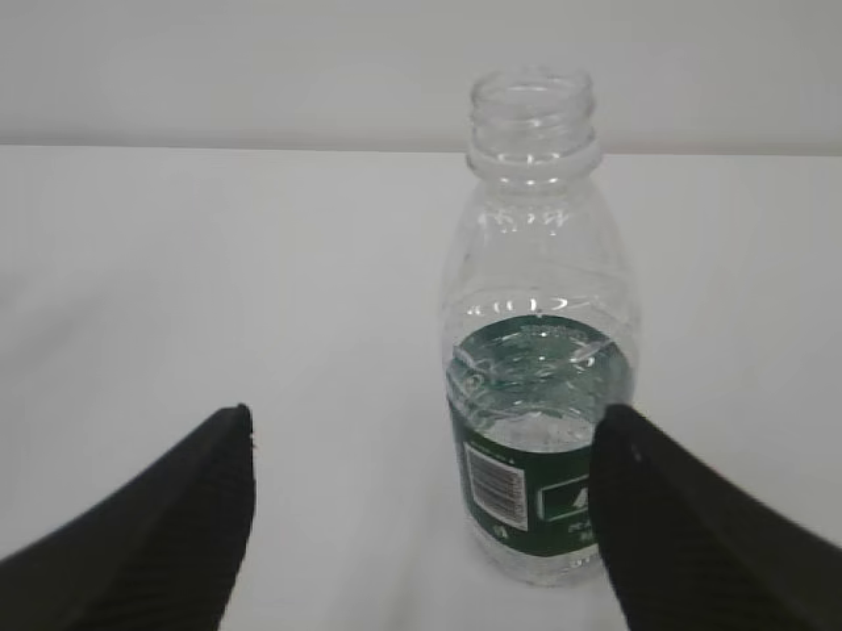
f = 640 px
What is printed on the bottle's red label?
The label is green, not red; it has a barcode
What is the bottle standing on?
A plain white surface
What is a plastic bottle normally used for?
It is used to hold and carry drinks such as water.
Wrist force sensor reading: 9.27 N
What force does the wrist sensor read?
9.27 N
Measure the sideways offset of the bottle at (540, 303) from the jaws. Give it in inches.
right 1.4
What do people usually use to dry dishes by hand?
A tea towel
